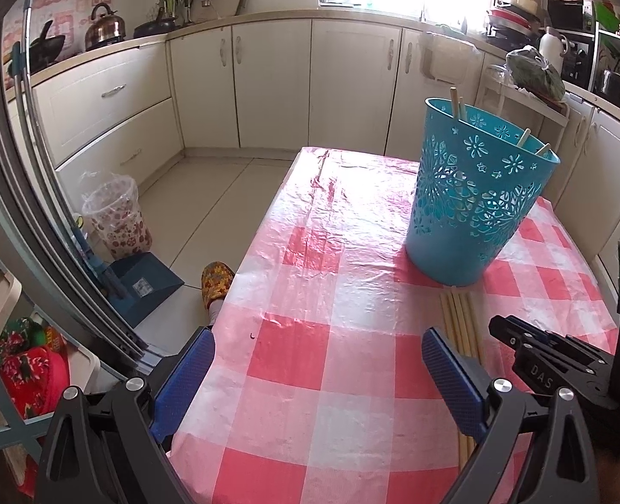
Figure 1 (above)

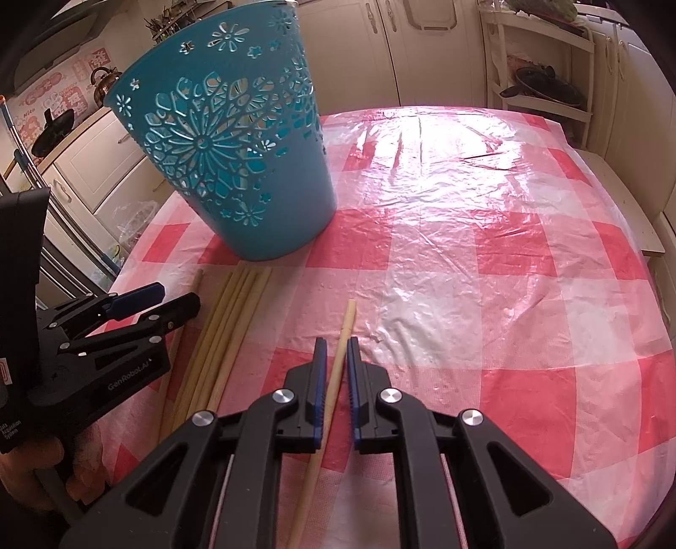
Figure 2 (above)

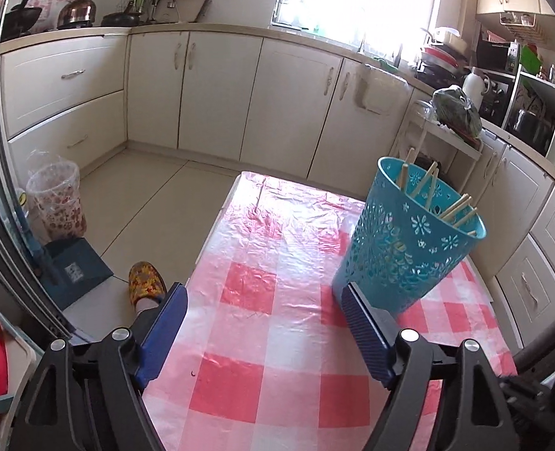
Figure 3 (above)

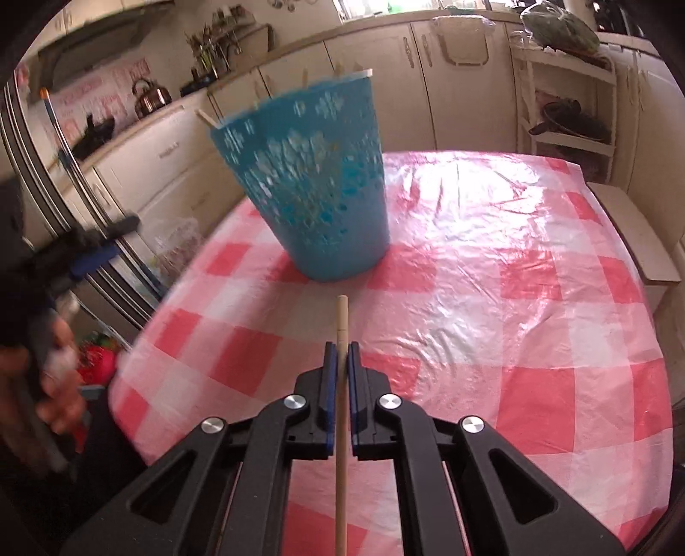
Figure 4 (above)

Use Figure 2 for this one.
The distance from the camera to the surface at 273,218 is 155 mm.
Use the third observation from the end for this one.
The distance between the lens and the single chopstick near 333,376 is 124 mm.
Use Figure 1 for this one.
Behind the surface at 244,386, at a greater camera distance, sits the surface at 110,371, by 200 mm.
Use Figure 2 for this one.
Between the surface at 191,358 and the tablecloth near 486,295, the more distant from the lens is the surface at 191,358.
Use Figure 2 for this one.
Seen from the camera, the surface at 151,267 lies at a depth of 228 mm.
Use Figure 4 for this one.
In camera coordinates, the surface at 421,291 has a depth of 201 mm.
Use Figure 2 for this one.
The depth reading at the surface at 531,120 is 215 mm.
